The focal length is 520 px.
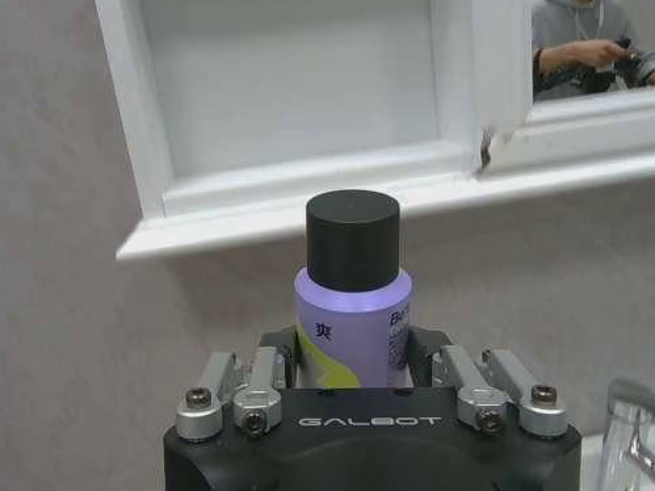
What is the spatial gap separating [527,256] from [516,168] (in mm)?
163

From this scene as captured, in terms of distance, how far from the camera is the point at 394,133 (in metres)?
0.496

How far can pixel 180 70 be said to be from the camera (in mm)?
450

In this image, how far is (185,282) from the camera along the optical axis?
518mm

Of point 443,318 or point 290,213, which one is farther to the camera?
point 443,318

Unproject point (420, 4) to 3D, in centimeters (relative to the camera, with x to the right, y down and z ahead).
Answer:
(8.6, -22.1, 46.4)

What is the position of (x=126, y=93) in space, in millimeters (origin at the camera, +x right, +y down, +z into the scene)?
(-146, -110, 371)

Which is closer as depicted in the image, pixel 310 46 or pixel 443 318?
pixel 310 46

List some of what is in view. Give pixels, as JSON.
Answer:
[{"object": "bottle", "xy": [353, 298]}]

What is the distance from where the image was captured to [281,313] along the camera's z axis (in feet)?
1.797

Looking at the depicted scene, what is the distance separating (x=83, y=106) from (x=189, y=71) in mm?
104

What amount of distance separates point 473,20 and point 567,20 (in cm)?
11.7

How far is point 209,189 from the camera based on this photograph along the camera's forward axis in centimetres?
41.8

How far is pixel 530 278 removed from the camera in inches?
22.36

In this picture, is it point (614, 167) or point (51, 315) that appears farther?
point (51, 315)

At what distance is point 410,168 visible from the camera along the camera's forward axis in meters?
0.436

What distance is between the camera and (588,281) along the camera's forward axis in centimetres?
58.1

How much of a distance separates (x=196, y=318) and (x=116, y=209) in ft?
0.441
